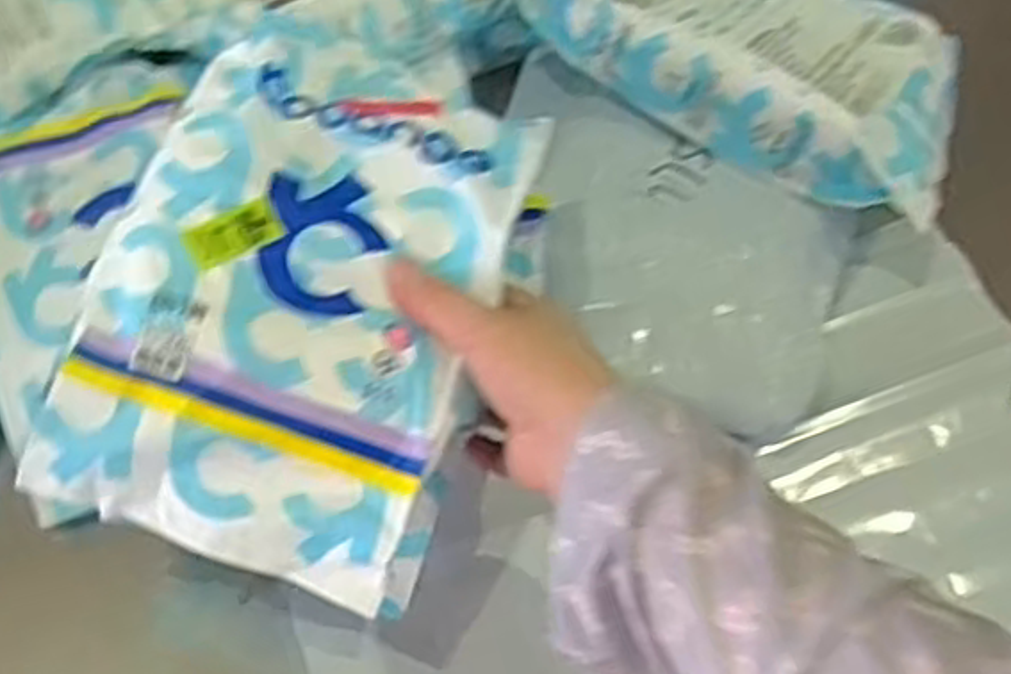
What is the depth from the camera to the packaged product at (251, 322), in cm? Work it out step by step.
Opposite edges: (369, 50), (205, 557)
True size parallel to the image plane ~ 24.3 cm
Size in pixels = sqrt((369 - 205)**2 + (557 - 50)**2) = 533 px
Focal length ~ 1120 px
Distance from the camera = focal length * true size / size in pixels = 1120 * 24.3 / 533 = 51.1 cm
